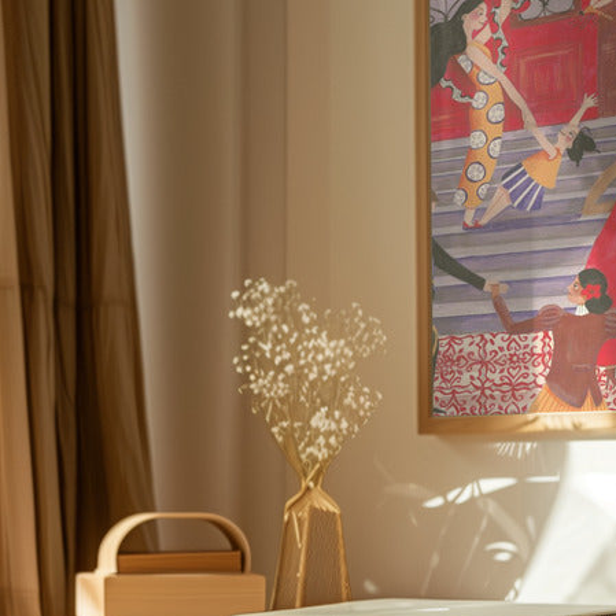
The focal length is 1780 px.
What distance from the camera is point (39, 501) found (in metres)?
2.61

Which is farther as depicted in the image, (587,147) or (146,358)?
(146,358)

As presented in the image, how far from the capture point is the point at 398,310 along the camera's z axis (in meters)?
2.61

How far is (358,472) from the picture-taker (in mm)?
2617

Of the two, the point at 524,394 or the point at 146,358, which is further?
the point at 146,358

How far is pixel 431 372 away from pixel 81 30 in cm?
77

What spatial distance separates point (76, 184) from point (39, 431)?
40 centimetres

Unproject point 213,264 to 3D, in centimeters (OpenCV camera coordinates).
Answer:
(-15, -7, 282)

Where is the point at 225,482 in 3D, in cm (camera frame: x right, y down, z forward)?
(-13, 27, 278)

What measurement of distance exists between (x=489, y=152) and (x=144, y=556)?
734 millimetres

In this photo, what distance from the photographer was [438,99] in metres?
2.57

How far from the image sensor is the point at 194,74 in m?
2.89

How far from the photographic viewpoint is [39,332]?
2.62 meters

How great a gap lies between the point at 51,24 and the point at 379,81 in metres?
0.51

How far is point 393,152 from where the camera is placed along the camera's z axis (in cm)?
264

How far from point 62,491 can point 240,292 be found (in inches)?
16.6

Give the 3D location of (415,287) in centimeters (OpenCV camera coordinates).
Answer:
(15, -3, 258)

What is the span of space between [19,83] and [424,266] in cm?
67

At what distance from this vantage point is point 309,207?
8.96ft

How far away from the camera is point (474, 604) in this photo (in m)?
2.19
